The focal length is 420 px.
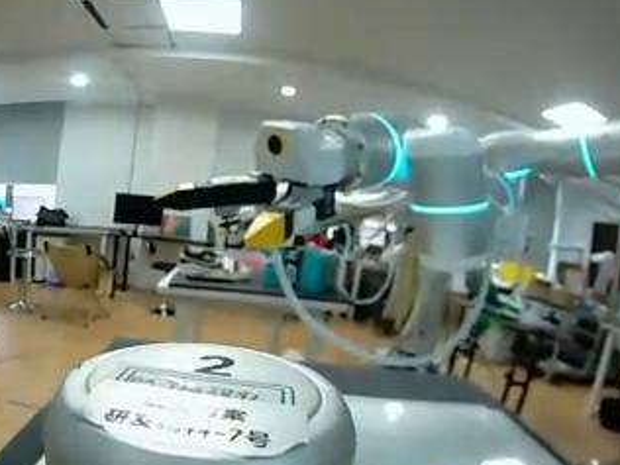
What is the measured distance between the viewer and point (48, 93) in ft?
14.137

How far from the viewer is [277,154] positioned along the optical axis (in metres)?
0.450

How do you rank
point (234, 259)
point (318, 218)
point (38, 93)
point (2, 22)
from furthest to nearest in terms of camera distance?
point (38, 93)
point (2, 22)
point (234, 259)
point (318, 218)

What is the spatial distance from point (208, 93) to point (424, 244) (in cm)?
466.7

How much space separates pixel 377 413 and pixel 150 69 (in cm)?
428.2

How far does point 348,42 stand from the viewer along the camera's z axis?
131.17 inches

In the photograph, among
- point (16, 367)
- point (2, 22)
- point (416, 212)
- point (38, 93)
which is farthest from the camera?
point (38, 93)

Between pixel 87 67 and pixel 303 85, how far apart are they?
7.506 feet

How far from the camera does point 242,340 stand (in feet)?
10.832

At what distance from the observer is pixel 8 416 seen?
4.638 feet

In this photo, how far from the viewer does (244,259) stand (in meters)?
1.781

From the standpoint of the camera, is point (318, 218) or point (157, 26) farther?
point (157, 26)

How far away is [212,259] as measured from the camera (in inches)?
65.98

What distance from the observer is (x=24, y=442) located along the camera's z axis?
28.5 cm

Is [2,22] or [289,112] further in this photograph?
[289,112]

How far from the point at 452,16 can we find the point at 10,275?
512.1cm

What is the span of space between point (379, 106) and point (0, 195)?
4.887 m

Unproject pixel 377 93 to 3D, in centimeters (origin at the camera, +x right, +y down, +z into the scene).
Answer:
(76.9, -149.8, 427.4)

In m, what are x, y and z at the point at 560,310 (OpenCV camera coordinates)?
(2.513, 0.624, 3.530)

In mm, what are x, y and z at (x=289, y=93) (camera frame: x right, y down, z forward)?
(-176, -1592, 4572)

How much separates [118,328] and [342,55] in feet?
10.371

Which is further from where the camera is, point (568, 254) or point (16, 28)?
point (568, 254)

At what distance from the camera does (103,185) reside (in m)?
4.729
